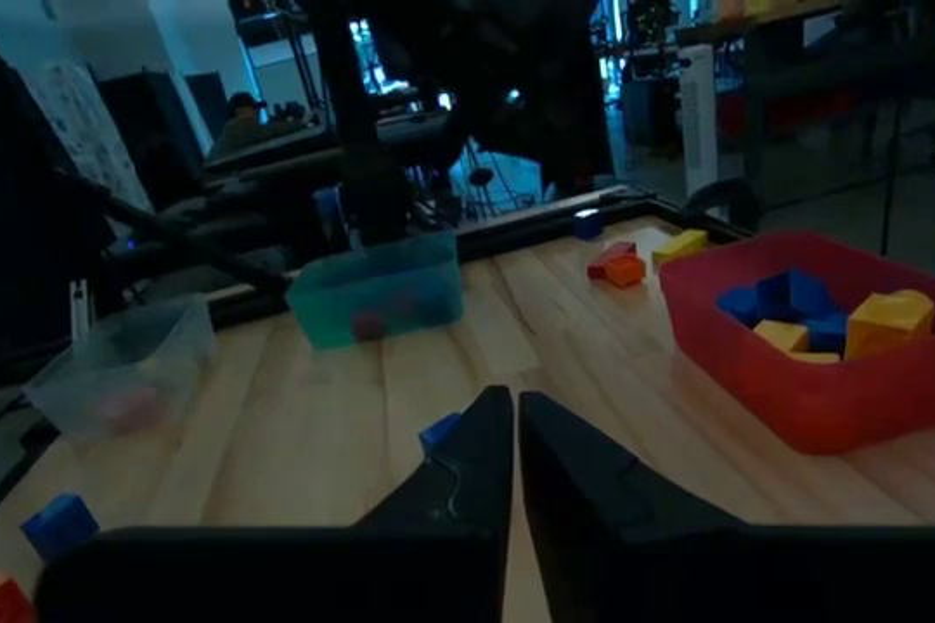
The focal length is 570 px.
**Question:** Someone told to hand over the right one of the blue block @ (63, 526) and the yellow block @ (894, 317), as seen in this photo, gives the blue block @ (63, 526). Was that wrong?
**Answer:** Yes.

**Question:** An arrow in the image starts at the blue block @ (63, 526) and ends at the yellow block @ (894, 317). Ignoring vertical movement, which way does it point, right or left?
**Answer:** Right.

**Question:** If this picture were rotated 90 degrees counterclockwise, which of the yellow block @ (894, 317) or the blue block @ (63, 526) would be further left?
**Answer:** The yellow block.

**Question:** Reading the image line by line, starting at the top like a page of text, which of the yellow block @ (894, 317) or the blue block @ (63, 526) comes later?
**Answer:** The blue block.

